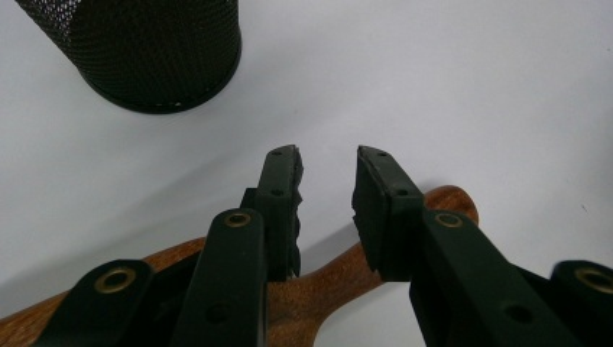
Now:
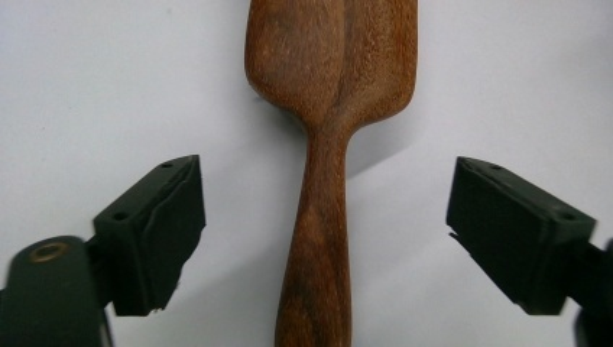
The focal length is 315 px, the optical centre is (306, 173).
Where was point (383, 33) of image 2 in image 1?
out of view
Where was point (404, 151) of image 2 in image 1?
out of view
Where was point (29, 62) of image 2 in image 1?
out of view
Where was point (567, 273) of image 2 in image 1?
on the gripper
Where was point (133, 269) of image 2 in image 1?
on the gripper
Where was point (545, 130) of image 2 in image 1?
out of view
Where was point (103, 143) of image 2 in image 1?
out of view
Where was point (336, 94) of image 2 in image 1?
out of view
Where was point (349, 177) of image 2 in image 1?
out of view
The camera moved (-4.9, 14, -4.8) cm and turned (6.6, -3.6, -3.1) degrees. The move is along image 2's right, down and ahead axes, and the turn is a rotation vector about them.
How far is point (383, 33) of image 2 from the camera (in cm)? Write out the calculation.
Same point in image 1: out of view, so can't triangulate
Estimated depth ≈ 14.4 cm
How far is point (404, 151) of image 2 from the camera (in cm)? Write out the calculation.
Same point in image 1: out of view, so can't triangulate
Estimated depth ≈ 17.2 cm
